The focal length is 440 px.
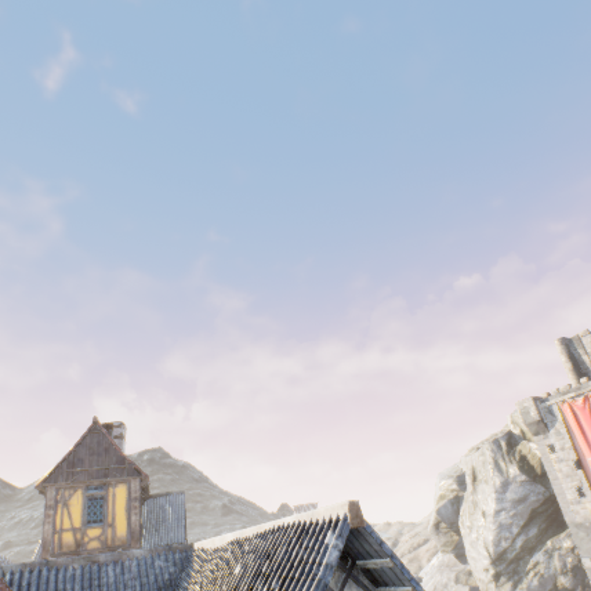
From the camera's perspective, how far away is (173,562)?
10351 millimetres

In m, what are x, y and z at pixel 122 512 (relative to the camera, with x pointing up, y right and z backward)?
(-10.14, -8.07, -18.77)

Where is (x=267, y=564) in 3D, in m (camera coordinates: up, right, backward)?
(-4.05, -0.44, -6.18)

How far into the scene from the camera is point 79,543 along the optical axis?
693 inches

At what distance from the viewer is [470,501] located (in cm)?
4189

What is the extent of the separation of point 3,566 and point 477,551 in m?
41.6

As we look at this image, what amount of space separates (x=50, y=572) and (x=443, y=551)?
49.6m

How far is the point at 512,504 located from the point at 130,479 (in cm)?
3271

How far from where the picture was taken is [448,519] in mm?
45435

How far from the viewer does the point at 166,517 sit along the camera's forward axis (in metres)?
23.6

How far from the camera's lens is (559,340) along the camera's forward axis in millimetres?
40982

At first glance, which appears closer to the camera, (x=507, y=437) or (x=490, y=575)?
(x=490, y=575)

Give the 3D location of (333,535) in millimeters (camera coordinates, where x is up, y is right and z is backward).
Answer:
(-3064, 460, -5346)

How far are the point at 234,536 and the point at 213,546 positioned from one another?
146 centimetres

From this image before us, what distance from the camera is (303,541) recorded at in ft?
19.2

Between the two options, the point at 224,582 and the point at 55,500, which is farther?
the point at 55,500

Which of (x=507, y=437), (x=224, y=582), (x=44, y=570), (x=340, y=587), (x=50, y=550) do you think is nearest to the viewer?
(x=340, y=587)

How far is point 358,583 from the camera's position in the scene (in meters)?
5.78

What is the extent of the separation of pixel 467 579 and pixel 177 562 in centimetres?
4236

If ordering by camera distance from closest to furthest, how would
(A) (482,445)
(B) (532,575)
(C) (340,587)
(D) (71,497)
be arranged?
(C) (340,587) → (D) (71,497) → (B) (532,575) → (A) (482,445)

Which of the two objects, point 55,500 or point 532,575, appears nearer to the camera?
point 55,500

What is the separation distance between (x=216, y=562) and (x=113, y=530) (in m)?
12.9

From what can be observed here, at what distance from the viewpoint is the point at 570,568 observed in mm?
33402
